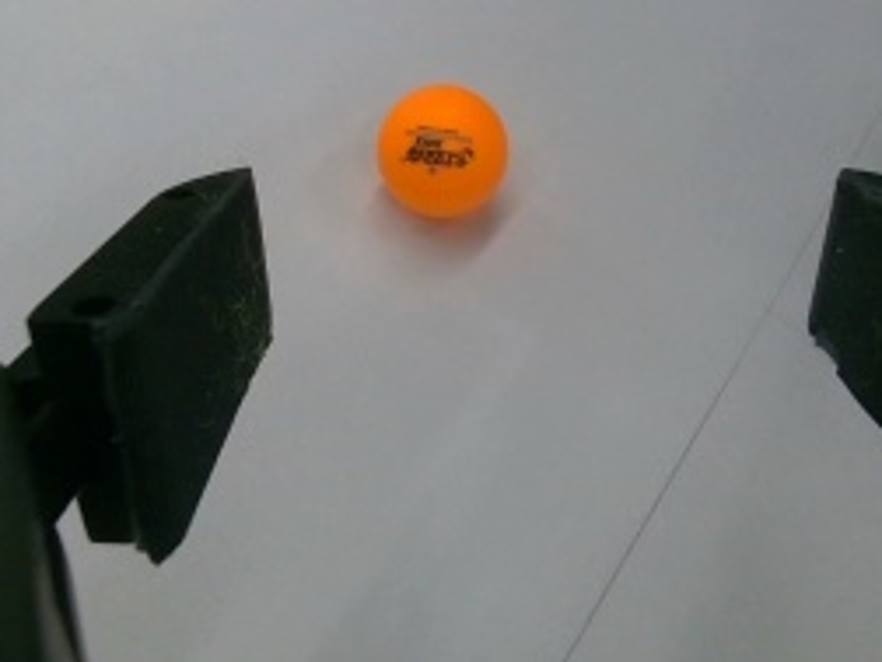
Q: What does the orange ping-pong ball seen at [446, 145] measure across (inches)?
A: about 1.4 inches
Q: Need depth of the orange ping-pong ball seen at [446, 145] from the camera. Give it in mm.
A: about 215 millimeters
